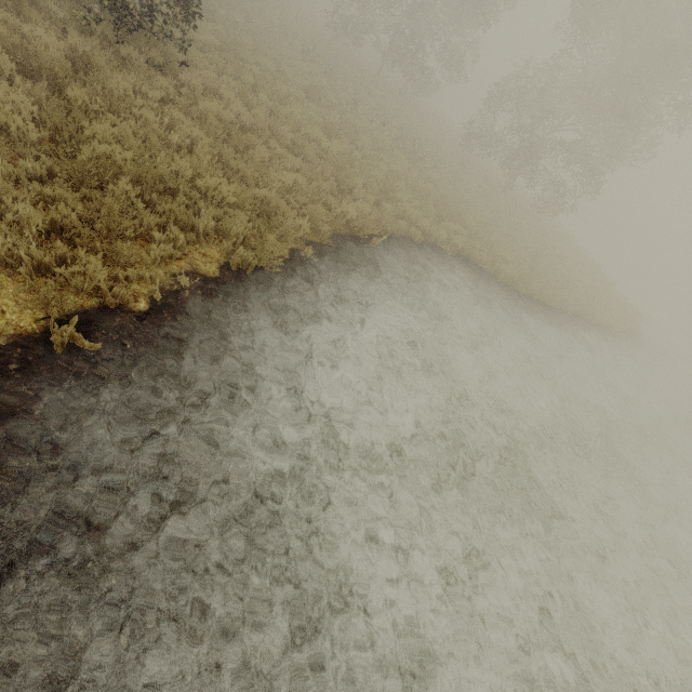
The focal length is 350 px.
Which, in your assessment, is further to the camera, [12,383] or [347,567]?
[347,567]

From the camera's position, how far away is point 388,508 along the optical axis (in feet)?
16.3

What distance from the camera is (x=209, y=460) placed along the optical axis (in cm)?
402

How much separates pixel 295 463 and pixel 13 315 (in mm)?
3607

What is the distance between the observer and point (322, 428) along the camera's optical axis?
5184 millimetres

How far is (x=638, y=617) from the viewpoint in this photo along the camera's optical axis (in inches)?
249

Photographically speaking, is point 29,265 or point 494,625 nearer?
point 29,265

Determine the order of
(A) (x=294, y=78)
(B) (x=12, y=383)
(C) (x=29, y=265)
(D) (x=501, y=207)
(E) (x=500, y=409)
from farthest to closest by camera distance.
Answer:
1. (D) (x=501, y=207)
2. (A) (x=294, y=78)
3. (E) (x=500, y=409)
4. (C) (x=29, y=265)
5. (B) (x=12, y=383)

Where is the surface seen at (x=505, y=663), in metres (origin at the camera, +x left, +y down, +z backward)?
(-2.07, 4.11, -4.48)

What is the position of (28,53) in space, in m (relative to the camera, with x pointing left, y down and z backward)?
(5.73, -5.28, -6.24)

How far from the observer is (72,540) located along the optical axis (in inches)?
118

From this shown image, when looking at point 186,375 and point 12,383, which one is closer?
point 12,383

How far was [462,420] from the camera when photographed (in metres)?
7.20

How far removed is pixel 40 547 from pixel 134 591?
2.80 feet

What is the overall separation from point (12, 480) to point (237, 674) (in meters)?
2.61

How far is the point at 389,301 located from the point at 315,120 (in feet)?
29.7

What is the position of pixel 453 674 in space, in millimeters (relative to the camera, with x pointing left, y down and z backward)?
(-1267, 3864, -4074)

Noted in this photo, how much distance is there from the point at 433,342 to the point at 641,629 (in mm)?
6464

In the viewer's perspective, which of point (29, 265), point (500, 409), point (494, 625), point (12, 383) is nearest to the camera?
point (12, 383)

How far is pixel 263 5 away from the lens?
859 inches

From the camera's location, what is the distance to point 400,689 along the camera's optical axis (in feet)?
12.1

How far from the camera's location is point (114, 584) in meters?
2.99

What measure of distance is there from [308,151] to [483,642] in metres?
11.4
